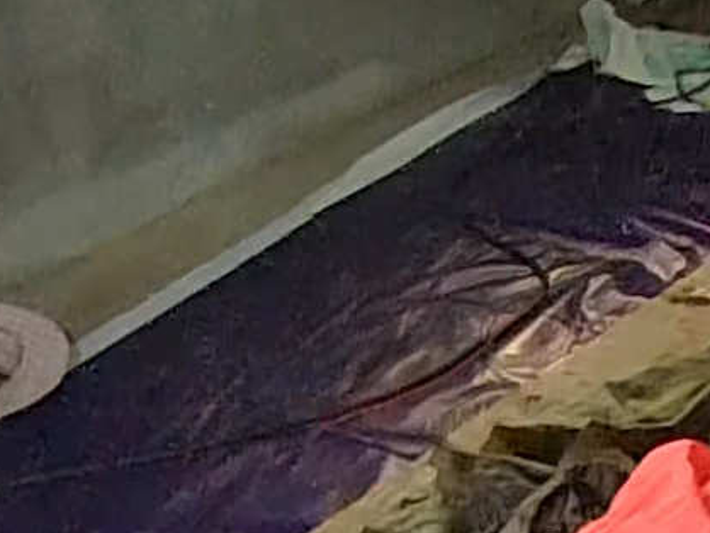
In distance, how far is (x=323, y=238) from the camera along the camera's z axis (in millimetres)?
1711

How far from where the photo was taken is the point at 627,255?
1.627 metres

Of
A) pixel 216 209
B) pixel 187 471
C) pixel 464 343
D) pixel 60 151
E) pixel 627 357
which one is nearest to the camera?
pixel 627 357

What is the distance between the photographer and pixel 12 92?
1.510 meters

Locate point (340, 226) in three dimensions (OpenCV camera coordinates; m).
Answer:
(-0.024, -0.068, 1.758)

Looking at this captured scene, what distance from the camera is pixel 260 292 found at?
5.503 feet

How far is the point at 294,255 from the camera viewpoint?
1676mm

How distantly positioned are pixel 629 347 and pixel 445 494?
22.4cm

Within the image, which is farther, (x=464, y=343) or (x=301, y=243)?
(x=301, y=243)

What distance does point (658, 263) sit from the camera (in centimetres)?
164.1

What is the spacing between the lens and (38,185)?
168.8 centimetres

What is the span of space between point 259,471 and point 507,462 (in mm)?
771

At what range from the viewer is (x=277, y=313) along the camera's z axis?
1.585 metres

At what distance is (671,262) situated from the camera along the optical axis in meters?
1.652

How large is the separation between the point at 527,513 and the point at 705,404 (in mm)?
166

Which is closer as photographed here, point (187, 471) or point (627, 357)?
point (627, 357)

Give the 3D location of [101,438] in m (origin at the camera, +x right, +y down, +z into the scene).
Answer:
(-0.333, 0.226, 1.381)

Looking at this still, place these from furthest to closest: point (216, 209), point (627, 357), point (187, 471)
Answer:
point (216, 209) → point (187, 471) → point (627, 357)

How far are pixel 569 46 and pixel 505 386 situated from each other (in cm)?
131.9

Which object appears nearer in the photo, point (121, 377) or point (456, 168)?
point (121, 377)

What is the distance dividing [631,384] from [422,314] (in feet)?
3.021

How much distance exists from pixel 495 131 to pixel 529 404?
1137 mm

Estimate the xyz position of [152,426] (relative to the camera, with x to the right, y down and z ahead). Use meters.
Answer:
(-0.268, 0.212, 1.388)
